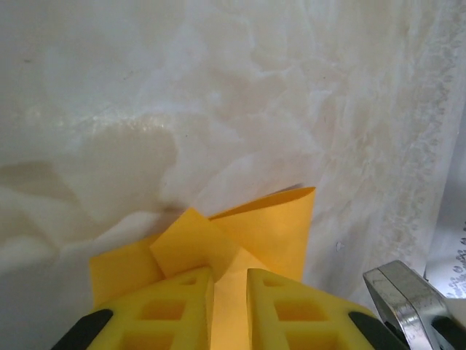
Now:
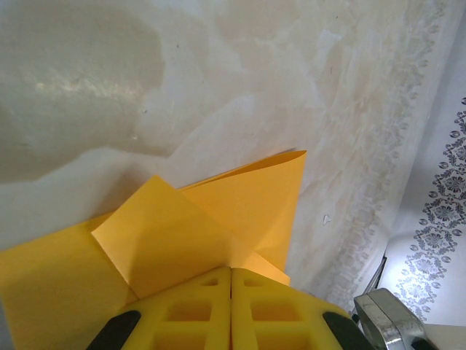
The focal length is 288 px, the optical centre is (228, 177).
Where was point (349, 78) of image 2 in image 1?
[346, 120]
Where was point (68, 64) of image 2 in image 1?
[115, 165]
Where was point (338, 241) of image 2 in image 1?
[357, 265]
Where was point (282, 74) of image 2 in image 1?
[276, 134]
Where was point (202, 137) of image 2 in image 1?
[209, 194]
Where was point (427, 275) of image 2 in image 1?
out of view
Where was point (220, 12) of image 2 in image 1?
[217, 105]
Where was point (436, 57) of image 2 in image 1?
[455, 76]
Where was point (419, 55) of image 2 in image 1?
[430, 80]
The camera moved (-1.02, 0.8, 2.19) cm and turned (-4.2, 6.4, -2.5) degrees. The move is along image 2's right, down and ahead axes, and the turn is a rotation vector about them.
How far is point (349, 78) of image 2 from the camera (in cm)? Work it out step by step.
Same point in image 1: (346, 120)
Lens distortion: small
Without the rotation = (346, 120) rotated by (4.2, -6.4, 2.5) degrees = (314, 105)
Shift in x = 314 - 349 = -35 px
Pixels from centre = 314 - 228 = 86 px
Depth = (focal length * move right - pixels from centre * move ahead) / shift = (288 * (-1.02) - 86 * 2.19) / (-35) = (-293.76 - 188.34) / (-35) = -482.1 / (-35) = 13.8 cm
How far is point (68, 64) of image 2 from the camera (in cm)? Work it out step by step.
Same point in image 1: (115, 165)
Lens distortion: small
Without the rotation = (115, 165) rotated by (4.2, -6.4, 2.5) degrees = (76, 137)
Shift in y = 137 - 64 = 73 px
Pixels from centre = 137 - 177 = -40 px
Depth = (focal length * move down - pixels from centre * move ahead) / shift = (288 * 0.8 - (-40) * 2.19) / 73 = (230.4 - (-87.6)) / 73 = 318 / 73 = 4.4 cm
